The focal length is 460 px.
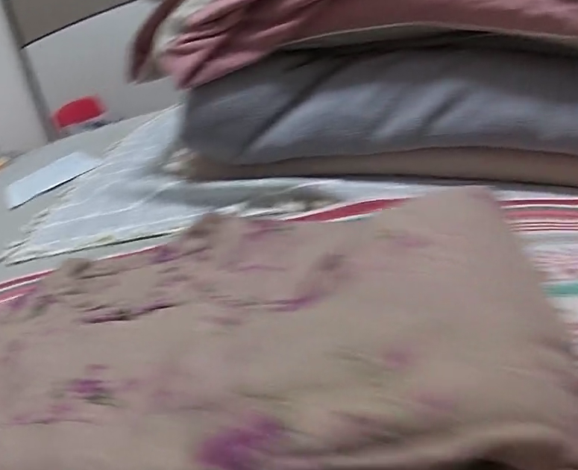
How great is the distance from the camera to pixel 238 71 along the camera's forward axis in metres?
0.501

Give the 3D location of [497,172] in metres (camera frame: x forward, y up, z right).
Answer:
(0.463, 0.078, 0.224)

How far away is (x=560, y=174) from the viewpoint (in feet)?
1.460

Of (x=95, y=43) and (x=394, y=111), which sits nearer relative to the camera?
(x=394, y=111)

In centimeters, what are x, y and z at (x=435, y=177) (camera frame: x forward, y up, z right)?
(48.5, 6.9, 15.8)

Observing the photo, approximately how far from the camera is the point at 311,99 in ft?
1.621

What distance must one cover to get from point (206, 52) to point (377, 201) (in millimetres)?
252

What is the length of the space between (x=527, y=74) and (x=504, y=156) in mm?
100

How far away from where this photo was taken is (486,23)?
431 millimetres

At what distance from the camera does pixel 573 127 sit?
0.426 meters

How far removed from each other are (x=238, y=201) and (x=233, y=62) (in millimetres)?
160

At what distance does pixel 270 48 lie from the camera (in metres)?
0.489

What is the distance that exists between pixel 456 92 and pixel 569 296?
0.268m

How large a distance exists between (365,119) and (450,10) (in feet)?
0.536

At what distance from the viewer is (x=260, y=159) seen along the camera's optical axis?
0.520 m

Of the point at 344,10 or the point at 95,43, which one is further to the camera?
the point at 95,43

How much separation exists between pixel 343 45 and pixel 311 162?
146 mm

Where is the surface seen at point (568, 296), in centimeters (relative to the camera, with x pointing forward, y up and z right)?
(27.3, -3.0, 19.3)

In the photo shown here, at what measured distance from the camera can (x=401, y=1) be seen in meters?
0.449

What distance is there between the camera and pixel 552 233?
1.140ft
